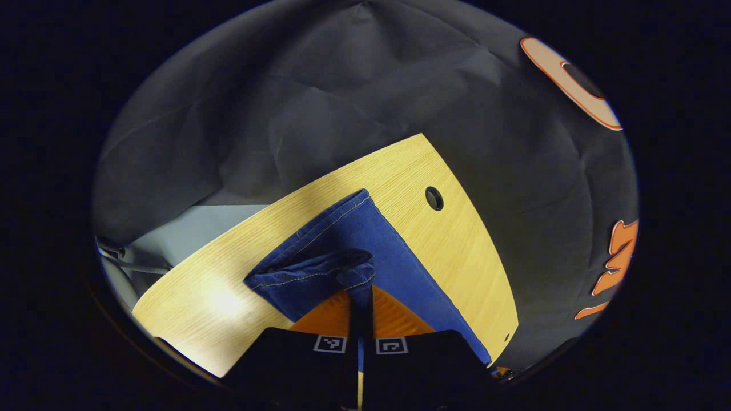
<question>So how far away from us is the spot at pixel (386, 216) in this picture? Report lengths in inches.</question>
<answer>about 10.9 inches</answer>
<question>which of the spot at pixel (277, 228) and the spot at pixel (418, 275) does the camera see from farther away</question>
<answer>the spot at pixel (418, 275)</answer>
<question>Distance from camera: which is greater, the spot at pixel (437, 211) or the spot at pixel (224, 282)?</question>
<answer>the spot at pixel (437, 211)</answer>
